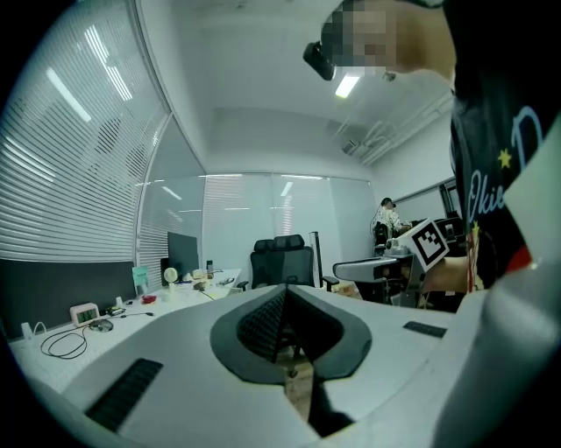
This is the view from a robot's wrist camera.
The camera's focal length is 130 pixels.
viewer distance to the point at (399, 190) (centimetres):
226.4
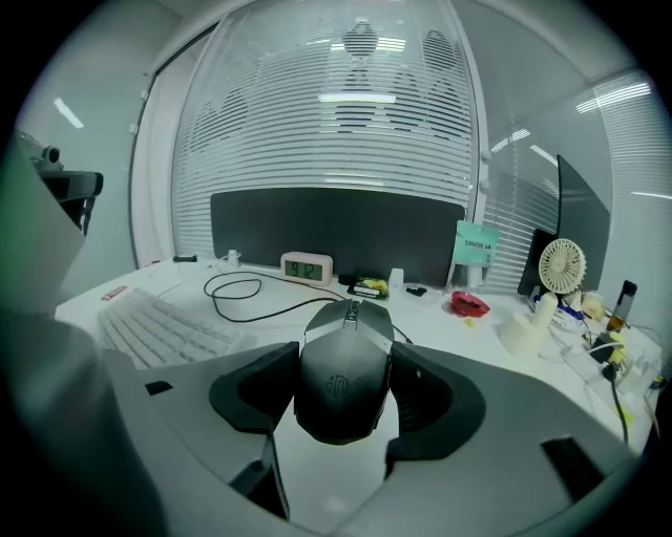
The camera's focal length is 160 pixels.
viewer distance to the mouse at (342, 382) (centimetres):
7.2
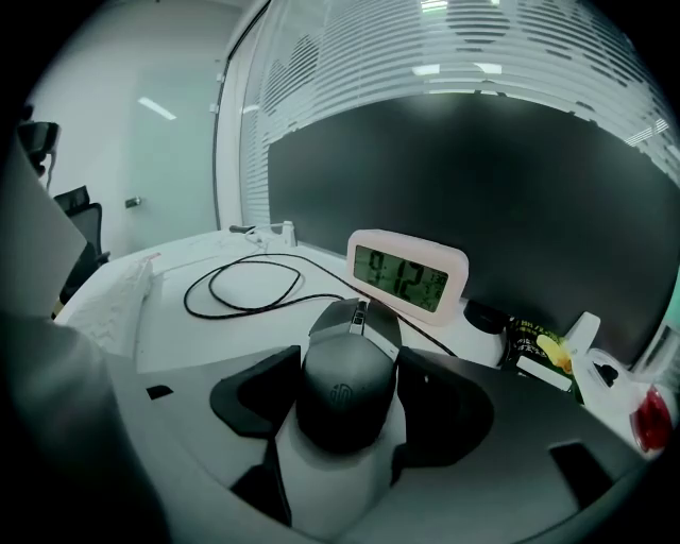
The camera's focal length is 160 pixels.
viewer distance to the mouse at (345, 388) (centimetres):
8.4
